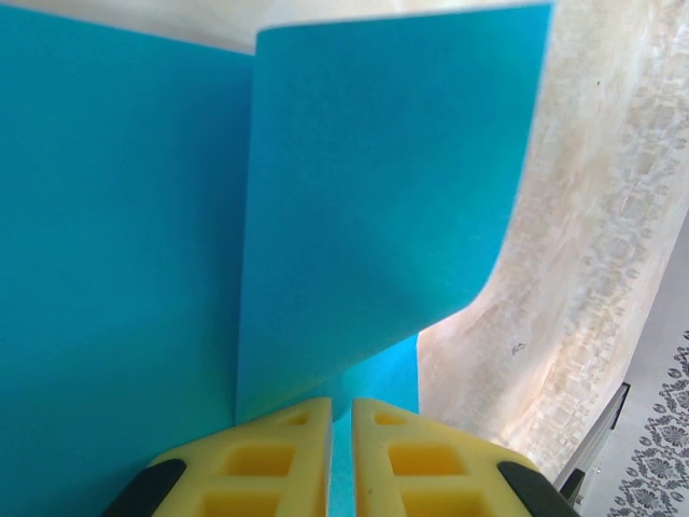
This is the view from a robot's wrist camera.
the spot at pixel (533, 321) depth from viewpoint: 0.18 metres
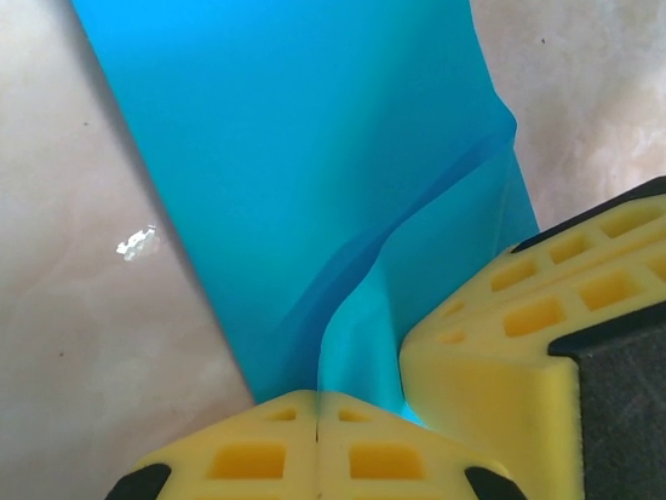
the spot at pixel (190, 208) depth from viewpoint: 0.08 metres
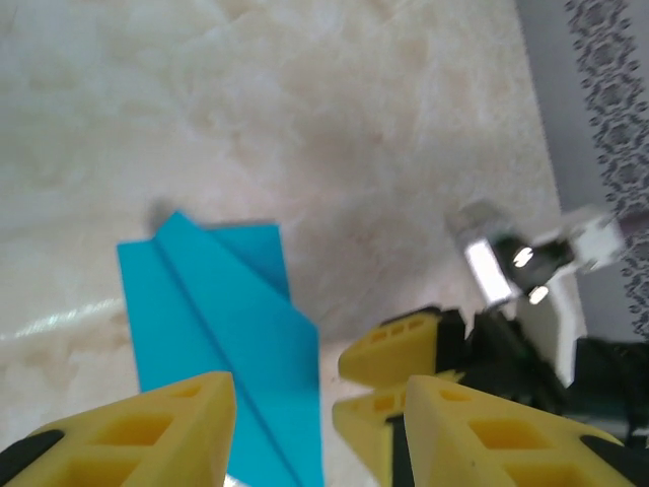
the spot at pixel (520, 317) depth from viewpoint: 0.19 metres
